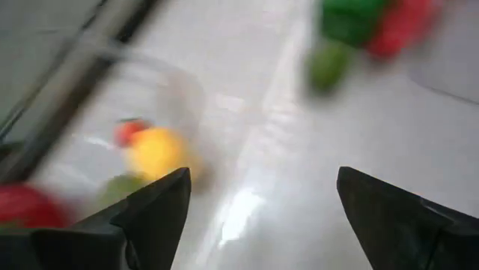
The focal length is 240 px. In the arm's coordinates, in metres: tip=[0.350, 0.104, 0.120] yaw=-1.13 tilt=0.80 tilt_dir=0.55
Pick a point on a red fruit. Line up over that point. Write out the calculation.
Red fruit: at (133, 126)
Going straight down, the gripper lands at: (268, 217)
Error right in the image: about -0.142 m
Error up in the image: about 0.096 m
Image right, in the arm's axes = (cos(yaw), sin(yaw)) = (cos(-1.13), sin(-1.13)) = (0.427, -0.904)
Image up, in the arm's axes = (-sin(yaw), cos(yaw)) = (0.904, 0.427)
Move = error right * image right + error up * image up = -0.142 * (0.427, -0.904) + 0.096 * (0.904, 0.427) = (0.026, 0.169) m
Goal = tip + move = (0.350, 0.104) + (0.026, 0.169) = (0.376, 0.273) m
Distance to move = sqrt(0.026^2 + 0.169^2) = 0.171 m
Lined up before the move (within 0.02 m)? 0.171 >= 0.02, so no
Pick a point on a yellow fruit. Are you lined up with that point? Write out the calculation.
Yellow fruit: at (159, 153)
Going straight down, the gripper lands at: (268, 217)
Error right in the image: about -0.095 m
Error up in the image: about 0.052 m
Image right, in the arm's axes = (cos(yaw), sin(yaw)) = (cos(-1.13), sin(-1.13)) = (0.427, -0.904)
Image up, in the arm's axes = (-sin(yaw), cos(yaw)) = (0.904, 0.427)
Move = error right * image right + error up * image up = -0.095 * (0.427, -0.904) + 0.052 * (0.904, 0.427) = (0.006, 0.108) m
Goal = tip + move = (0.350, 0.104) + (0.006, 0.108) = (0.356, 0.212) m
Distance to move = sqrt(0.006^2 + 0.108^2) = 0.108 m
Lined up (within 0.02 m)? 0.108 >= 0.02, so no
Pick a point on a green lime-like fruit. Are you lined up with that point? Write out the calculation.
Green lime-like fruit: at (330, 57)
Going straight down, the gripper lands at: (268, 217)
Error right in the image: about 0.067 m
Error up in the image: about 0.141 m
Image right, in the arm's axes = (cos(yaw), sin(yaw)) = (cos(-1.13), sin(-1.13)) = (0.427, -0.904)
Image up, in the arm's axes = (-sin(yaw), cos(yaw)) = (0.904, 0.427)
Move = error right * image right + error up * image up = 0.067 * (0.427, -0.904) + 0.141 * (0.904, 0.427) = (0.156, 0.000) m
Goal = tip + move = (0.350, 0.104) + (0.156, 0.000) = (0.506, 0.104) m
Distance to move = sqrt(0.156^2 + 0.000^2) = 0.156 m
Lined up (within 0.02 m)? 0.156 >= 0.02, so no
